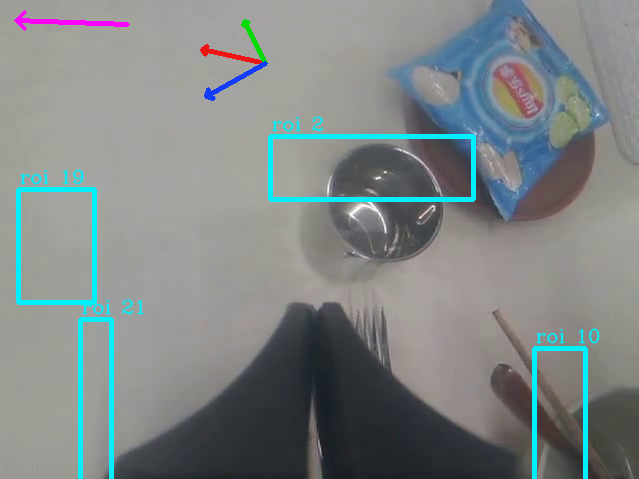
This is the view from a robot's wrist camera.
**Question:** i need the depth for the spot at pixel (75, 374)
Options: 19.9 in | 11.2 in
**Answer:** 11.2 in

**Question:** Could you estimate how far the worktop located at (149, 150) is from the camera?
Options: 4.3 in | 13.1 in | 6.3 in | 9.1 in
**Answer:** 13.1 in

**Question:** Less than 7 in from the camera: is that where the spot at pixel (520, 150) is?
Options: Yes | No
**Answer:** No

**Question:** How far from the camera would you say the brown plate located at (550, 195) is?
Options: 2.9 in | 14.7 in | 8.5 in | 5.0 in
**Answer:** 14.7 in

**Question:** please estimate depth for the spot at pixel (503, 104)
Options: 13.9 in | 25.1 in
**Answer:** 13.9 in

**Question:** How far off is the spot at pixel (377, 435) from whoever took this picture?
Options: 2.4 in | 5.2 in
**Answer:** 2.4 in

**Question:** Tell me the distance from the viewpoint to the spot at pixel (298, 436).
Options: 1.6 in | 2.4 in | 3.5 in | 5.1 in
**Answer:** 2.4 in

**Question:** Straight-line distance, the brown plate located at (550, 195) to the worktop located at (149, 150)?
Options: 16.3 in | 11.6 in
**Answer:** 11.6 in

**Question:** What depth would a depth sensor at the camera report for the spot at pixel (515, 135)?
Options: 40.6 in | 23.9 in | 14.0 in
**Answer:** 14.0 in

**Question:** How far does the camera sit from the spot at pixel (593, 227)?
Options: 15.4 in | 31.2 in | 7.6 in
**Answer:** 15.4 in

